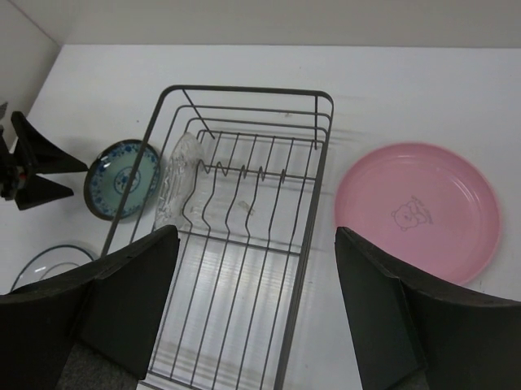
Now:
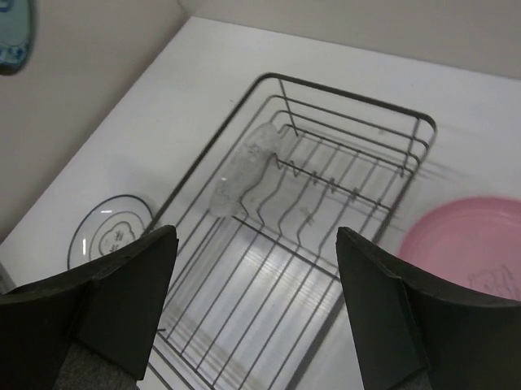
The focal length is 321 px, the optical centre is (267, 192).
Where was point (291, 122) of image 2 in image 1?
[204, 127]
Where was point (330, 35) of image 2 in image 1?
[215, 38]
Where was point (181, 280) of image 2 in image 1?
hidden
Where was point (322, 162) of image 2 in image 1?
[245, 156]
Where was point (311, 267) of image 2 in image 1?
[265, 252]
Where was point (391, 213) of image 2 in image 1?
[318, 182]
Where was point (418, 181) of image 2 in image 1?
[330, 149]
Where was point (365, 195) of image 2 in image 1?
[292, 173]
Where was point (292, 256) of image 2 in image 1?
[246, 248]
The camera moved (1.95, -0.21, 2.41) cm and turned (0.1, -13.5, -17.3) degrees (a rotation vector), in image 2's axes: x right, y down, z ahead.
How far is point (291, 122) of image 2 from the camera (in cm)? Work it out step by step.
Same point in image 1: (204, 127)
Lens distortion: small
Without the rotation = (204, 127) rotated by (-0.1, 13.5, 17.3) degrees = (301, 124)
Shift in x = 301 − 291 = 10 px
Pixels from centre = 301 − 267 = 34 px
Depth = (focal length × move right − pixels from centre × move ahead) / shift = (321 × 1.95 − 34 × 2.41) / 10 = (625.95 − 81.94) / 10 = 544.01 / 10 = 54.4 cm
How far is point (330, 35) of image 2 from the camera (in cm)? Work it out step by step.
Same point in image 1: (215, 38)
Lens distortion: small
Without the rotation = (215, 38) rotated by (-0.1, 13.5, 17.3) degrees = (338, 41)
Shift in x = 338 − 330 = 8 px, too small to triangulate
Depth ≈ 57.1 cm
